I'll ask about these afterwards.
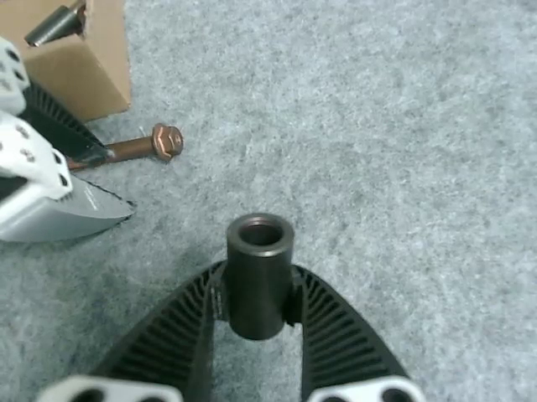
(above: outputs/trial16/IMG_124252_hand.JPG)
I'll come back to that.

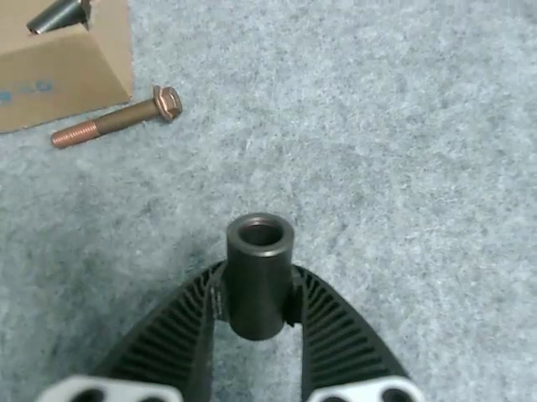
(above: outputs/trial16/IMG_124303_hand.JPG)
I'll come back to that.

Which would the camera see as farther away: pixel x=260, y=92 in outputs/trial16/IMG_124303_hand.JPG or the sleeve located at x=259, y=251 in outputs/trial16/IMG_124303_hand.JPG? pixel x=260, y=92 in outputs/trial16/IMG_124303_hand.JPG
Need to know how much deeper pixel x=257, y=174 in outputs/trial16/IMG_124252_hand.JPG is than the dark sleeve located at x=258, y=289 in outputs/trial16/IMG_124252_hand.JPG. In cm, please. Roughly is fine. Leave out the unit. 9
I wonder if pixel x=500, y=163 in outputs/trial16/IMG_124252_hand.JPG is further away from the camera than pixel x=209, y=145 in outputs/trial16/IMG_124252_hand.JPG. no
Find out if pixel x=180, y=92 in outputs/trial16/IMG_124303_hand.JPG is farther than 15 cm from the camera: yes
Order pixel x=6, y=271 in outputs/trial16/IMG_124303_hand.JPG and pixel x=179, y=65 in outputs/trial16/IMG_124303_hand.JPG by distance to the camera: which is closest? pixel x=6, y=271 in outputs/trial16/IMG_124303_hand.JPG
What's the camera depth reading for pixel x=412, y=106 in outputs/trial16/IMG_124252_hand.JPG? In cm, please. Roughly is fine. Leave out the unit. 20
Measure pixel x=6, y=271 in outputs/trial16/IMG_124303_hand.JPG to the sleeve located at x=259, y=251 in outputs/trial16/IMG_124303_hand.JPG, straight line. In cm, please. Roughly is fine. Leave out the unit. 15
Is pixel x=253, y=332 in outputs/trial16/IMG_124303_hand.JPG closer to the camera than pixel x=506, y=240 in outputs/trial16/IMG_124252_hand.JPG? yes
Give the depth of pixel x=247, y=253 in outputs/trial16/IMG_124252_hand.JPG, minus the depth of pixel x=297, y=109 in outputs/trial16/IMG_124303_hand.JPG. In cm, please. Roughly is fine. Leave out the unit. -11
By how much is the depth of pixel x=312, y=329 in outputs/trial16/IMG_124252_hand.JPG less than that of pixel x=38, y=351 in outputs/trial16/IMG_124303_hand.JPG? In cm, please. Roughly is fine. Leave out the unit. 7
